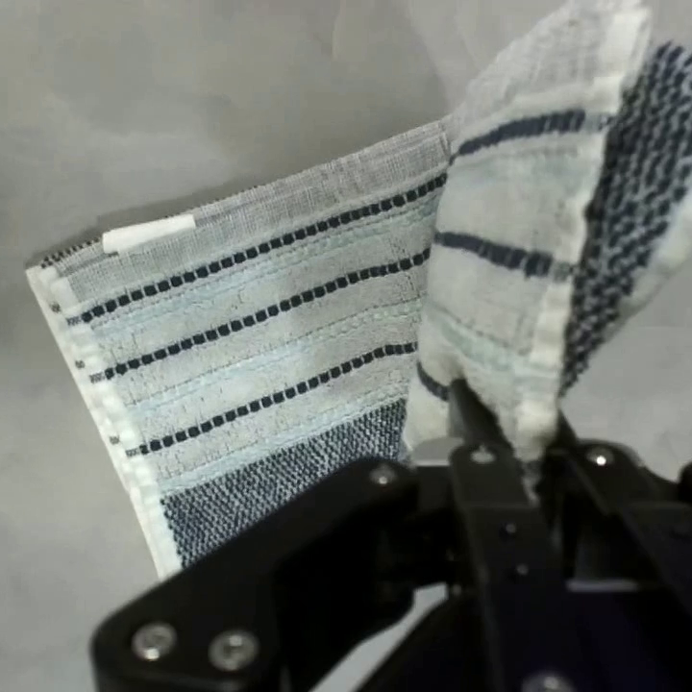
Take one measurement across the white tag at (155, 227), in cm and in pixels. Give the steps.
Physical size ≈ 4.1 cm
Endpoints: (103, 245), (193, 215)
Size in pixels = sqrt((193 - 103)^2 + (245 - 215)^2) = 95 px
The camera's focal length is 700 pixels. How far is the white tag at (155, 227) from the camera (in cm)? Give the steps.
Distance from the camera = focal length * physical size / size in pixels = 700 * 4.1 / 95 = 30.2 cm
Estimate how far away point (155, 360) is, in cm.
32.0
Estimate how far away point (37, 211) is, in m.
0.304
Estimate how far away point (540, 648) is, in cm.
7.4
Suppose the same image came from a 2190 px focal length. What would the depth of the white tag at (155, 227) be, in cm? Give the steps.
Distance from the camera = focal length * physical size / size in pixels = 2190 * 4.1 / 95 = 94.5 cm
